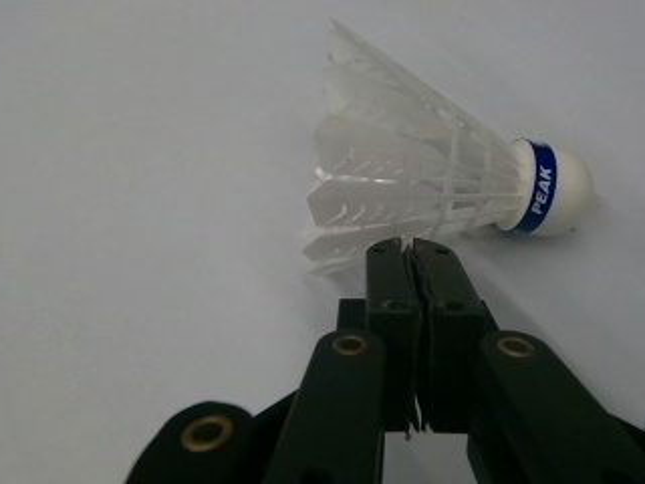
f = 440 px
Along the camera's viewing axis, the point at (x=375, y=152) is 9.6 centimetres out.
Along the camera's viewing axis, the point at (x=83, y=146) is 17.2 centimetres out.
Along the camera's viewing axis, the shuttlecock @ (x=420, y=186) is 9.8 centimetres out.
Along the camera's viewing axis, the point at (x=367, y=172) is 9.7 centimetres out.
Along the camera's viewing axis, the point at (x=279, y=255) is 13.7 centimetres out.
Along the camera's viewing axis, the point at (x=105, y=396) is 13.2 centimetres out.
